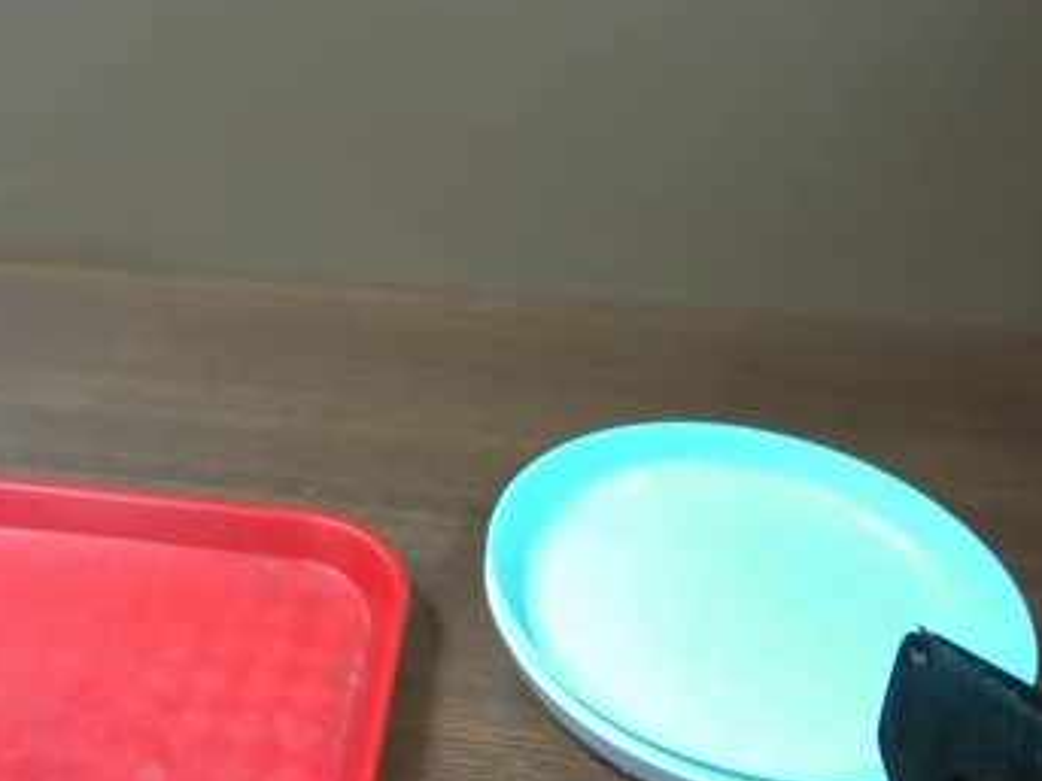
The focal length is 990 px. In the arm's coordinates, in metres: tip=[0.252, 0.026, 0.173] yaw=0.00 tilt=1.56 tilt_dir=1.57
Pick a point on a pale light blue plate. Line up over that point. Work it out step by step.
Pale light blue plate: pixel (718, 563)
Where the gripper would land: below the picture
Gap right in the picture ≈ 0.123 m
Gap up in the picture ≈ 0.236 m
Picture right, in the arm's axes = (cos(yaw), sin(yaw)) = (cos(0.00), sin(0.00)) = (1.000, 0.000)
Picture up, in the arm's axes = (-sin(yaw), cos(yaw)) = (0.000, 1.000)
Move = gap right * picture right + gap up * picture up = 0.123 * (1.000, 0.000) + 0.236 * (0.000, 1.000) = (0.123, 0.236) m
Goal = tip + move = (0.252, 0.026) + (0.123, 0.236) = (0.375, 0.262) m
Distance to move = sqrt(0.123^2 + 0.236^2) = 0.266 m
Lined up to begin with (within 0.02 m)? 0.266 >= 0.02, so no
